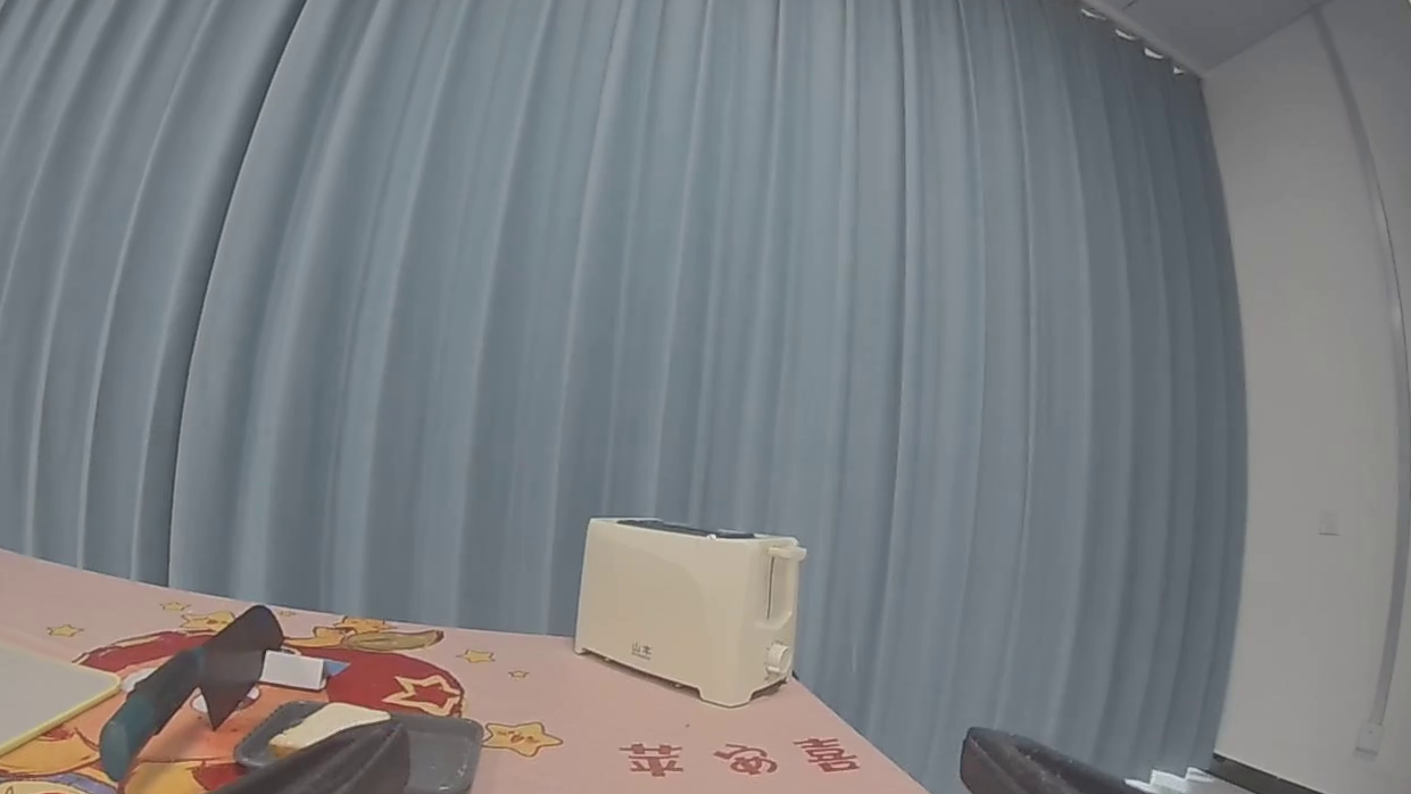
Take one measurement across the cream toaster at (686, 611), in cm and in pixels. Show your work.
True span ≈ 23.8 cm
Edges: (580, 598), (795, 626)
Span in pixels = √((795 − 580)² + (626 − 598)²) = 217 px
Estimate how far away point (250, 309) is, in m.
1.076
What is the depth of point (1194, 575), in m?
1.613
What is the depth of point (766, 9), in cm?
134.3
